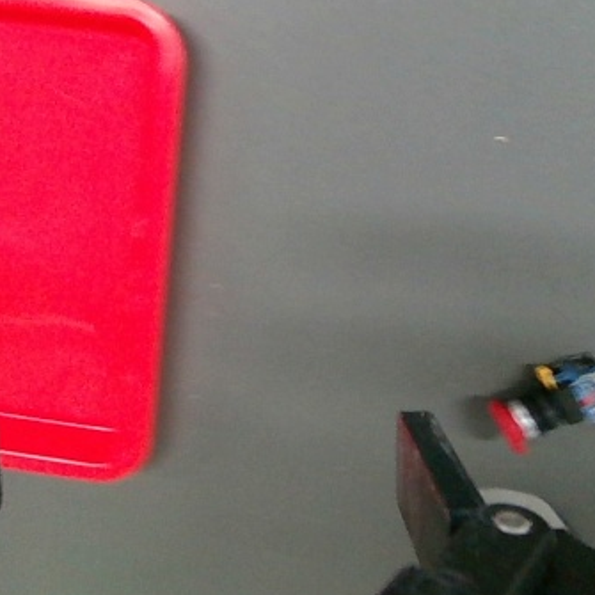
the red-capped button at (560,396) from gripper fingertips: 369mm
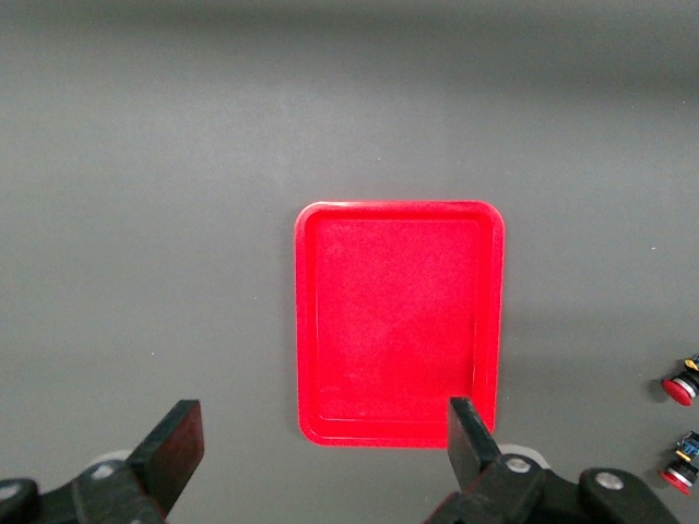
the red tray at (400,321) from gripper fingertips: 421mm
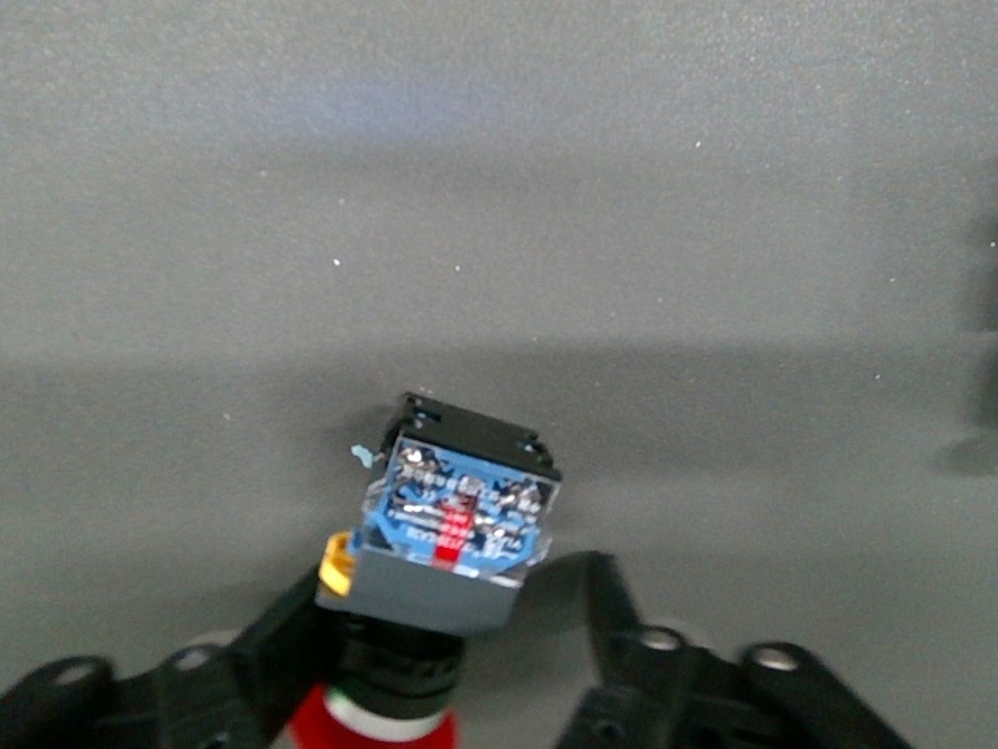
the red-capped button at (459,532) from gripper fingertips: 63mm
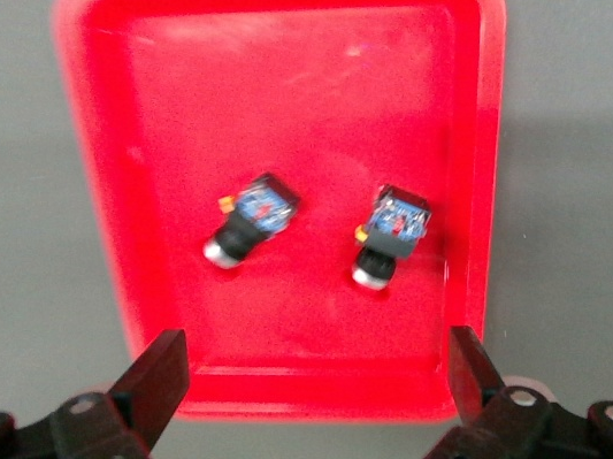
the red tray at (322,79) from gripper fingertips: 193mm
